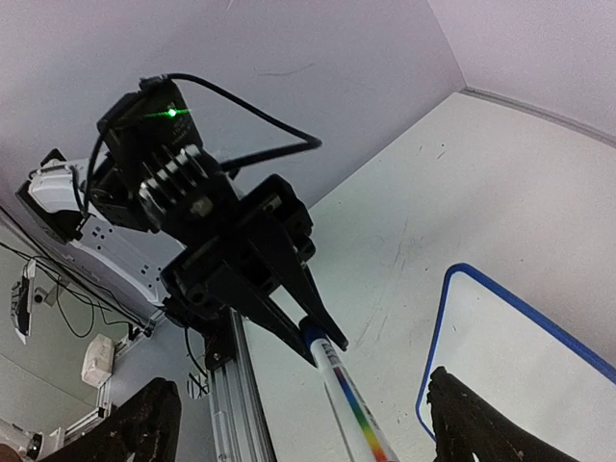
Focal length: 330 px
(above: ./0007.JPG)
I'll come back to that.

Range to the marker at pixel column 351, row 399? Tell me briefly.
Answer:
10.0 centimeters, roughly.
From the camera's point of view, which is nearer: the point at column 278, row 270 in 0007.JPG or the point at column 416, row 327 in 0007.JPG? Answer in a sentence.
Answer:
I'd say the point at column 278, row 270 in 0007.JPG.
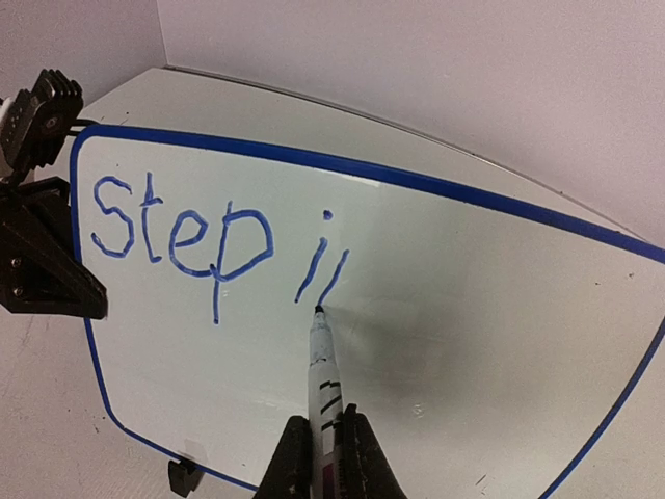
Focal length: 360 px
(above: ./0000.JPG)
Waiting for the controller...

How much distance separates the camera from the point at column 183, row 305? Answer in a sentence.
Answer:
That's 15.4 centimeters.
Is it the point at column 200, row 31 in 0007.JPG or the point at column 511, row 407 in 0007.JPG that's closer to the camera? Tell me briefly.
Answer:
Going with the point at column 511, row 407 in 0007.JPG.
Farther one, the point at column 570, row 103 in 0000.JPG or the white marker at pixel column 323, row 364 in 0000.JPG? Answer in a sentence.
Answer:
The point at column 570, row 103 in 0000.JPG is farther.
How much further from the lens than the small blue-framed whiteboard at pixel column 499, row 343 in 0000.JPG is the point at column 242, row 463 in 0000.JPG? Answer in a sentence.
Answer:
Depth difference is 5.8 centimeters.
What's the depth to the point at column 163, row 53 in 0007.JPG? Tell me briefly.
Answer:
Looks like 52.3 centimeters.
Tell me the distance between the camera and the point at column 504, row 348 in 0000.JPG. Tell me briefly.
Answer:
Around 12.7 centimeters.
